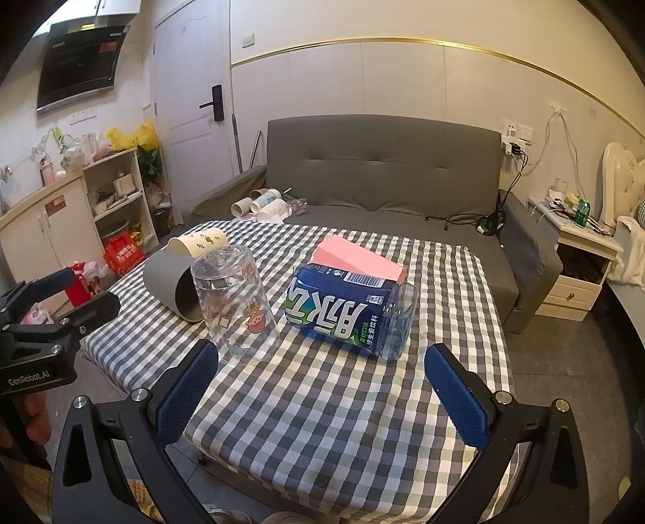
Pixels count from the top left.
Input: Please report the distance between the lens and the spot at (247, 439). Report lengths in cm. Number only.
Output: 15.2
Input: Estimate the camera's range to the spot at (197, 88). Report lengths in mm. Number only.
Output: 1197
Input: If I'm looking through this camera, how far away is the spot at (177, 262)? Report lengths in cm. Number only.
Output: 24.6
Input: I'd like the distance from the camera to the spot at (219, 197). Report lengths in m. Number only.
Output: 1.012
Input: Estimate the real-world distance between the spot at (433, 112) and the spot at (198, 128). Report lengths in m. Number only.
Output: 1.485
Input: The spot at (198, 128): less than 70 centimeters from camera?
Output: no
